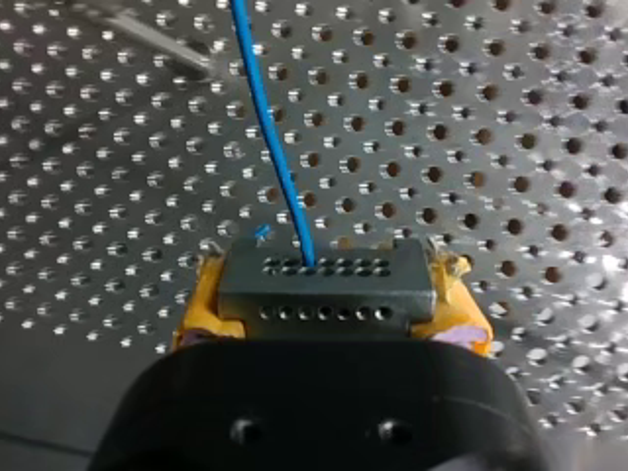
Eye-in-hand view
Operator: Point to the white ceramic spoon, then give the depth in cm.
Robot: No white ceramic spoon in view, so I can't say.
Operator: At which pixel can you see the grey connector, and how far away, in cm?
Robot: (322, 293), 11.5 centimeters
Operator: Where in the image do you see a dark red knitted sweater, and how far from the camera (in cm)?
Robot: I don't see a dark red knitted sweater.
